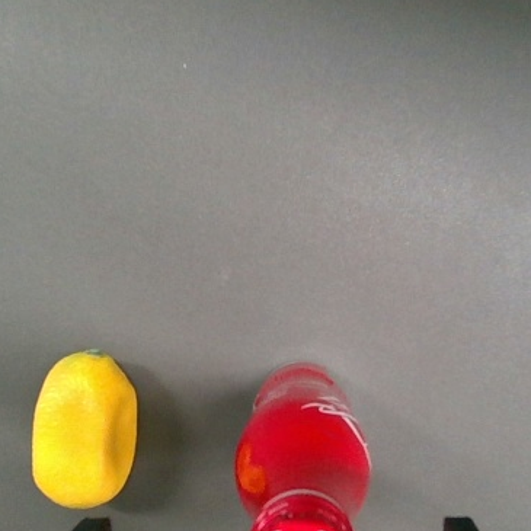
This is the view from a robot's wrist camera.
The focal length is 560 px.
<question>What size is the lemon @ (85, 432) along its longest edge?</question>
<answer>That's around 3.0 inches.</answer>
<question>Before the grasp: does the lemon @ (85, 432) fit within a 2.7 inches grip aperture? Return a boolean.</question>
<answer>true</answer>
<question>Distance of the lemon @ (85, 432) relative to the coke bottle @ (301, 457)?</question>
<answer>Estimated: 5.3 inches.</answer>
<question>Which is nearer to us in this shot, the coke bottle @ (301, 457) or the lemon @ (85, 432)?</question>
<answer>The nearer one is the coke bottle.</answer>
